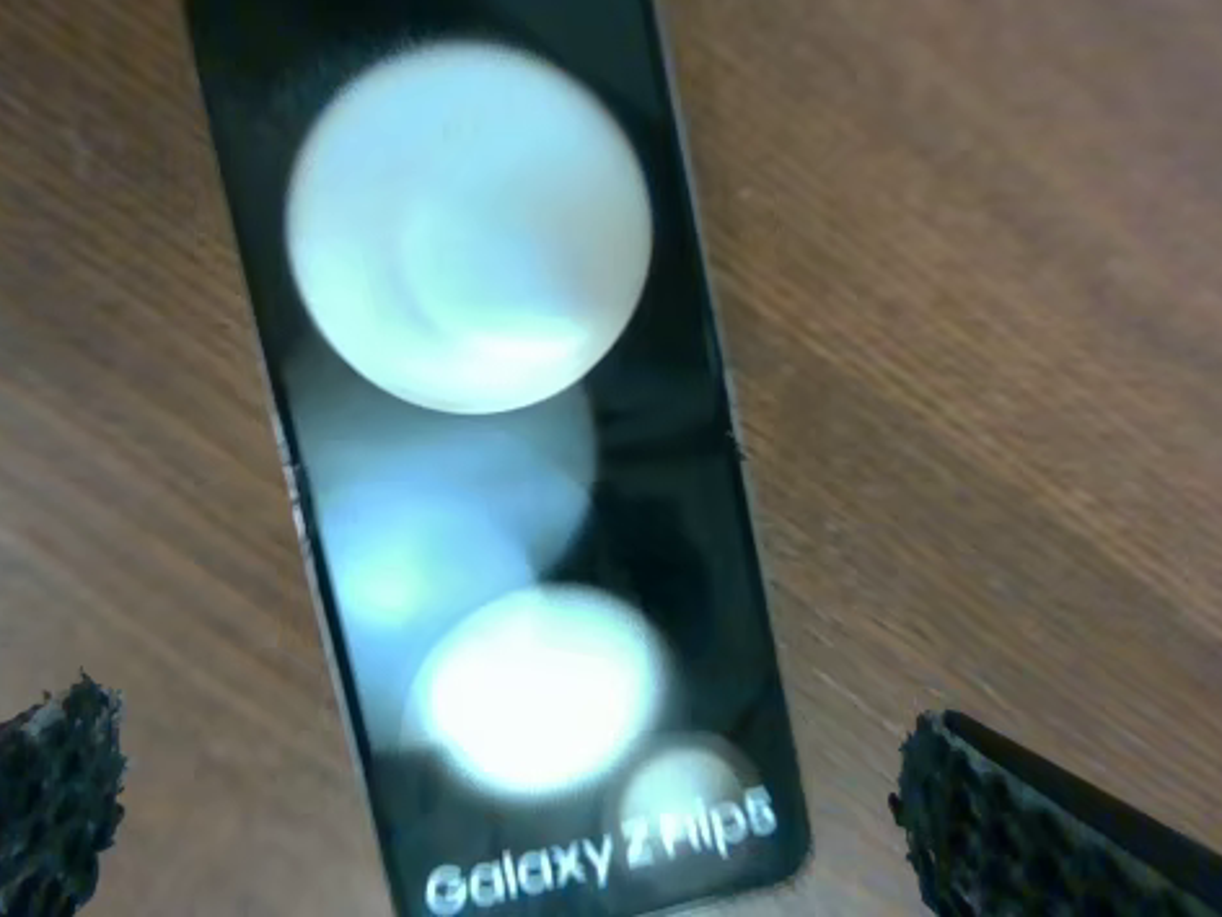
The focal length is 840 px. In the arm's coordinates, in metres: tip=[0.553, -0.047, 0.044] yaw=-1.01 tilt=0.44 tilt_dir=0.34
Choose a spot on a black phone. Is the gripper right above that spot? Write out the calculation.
Black phone: at (441, 115)
Where the gripper would land: (492, 642)
Offset right in the picture ≈ -0.008 m
Offset up in the picture ≈ 0.088 m
Picture right, in the arm's axes = (cos(yaw), sin(yaw)) = (cos(-1.01), sin(-1.01)) = (0.532, -0.847)
Picture up, in the arm's axes = (-sin(yaw), cos(yaw)) = (0.847, 0.532)
Move = offset right × picture right + offset up × picture up = -0.008 × (0.532, -0.847) + 0.088 × (0.847, 0.532) = (0.070, 0.054) m
Target = tip + move = (0.553, -0.047) + (0.070, 0.054) = (0.623, 0.007) m
Length of the move = √(0.070² + 0.054²) = 0.088 m
Lined up (within 0.02 m)? 0.088 ≥ 0.02, so no
